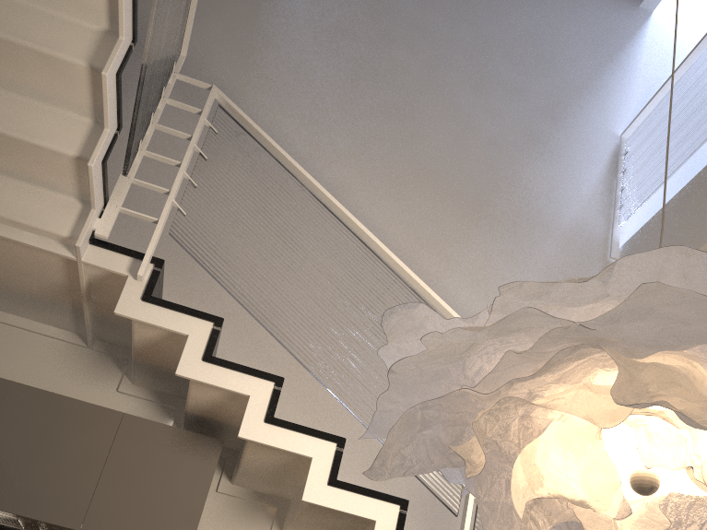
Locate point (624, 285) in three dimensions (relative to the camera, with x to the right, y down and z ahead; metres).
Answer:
(0.41, 0.03, 1.21)

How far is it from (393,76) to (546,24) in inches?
53.4

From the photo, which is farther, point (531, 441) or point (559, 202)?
point (559, 202)

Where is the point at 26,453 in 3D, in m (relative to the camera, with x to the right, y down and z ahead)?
(-1.34, 0.78, 3.34)

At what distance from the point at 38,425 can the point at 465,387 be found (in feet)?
8.05

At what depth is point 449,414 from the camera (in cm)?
160

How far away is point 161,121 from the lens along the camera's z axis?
15.6 ft

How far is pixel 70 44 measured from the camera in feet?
9.55

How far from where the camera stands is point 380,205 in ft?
15.8

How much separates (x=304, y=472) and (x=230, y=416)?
407 mm

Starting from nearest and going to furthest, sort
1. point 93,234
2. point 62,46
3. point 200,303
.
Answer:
point 62,46 < point 93,234 < point 200,303

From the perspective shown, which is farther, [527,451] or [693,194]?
[693,194]

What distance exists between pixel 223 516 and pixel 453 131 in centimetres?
279

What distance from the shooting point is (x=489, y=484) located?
170cm

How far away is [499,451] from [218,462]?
250 cm

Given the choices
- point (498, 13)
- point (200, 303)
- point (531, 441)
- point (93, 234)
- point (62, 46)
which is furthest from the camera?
point (498, 13)

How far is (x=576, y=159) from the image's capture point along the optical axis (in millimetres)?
5384

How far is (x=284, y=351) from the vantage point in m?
4.23

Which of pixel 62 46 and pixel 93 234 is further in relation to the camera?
pixel 93 234

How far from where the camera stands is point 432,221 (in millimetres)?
4862

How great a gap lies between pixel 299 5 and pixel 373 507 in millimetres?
3534

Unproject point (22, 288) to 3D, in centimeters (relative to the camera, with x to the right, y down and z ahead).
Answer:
(-147, 11, 370)

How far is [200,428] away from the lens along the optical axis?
3737 mm
